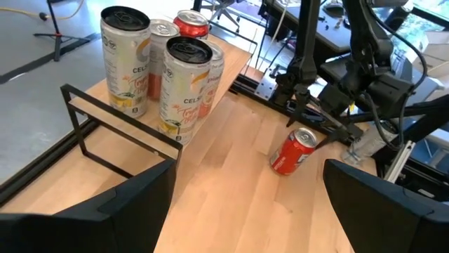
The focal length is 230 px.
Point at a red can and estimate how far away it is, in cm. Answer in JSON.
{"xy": [297, 148], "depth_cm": 48.9}
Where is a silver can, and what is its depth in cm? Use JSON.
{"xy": [217, 63], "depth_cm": 33.4}
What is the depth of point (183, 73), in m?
0.254
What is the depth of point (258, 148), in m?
0.600
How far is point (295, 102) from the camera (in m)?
0.736
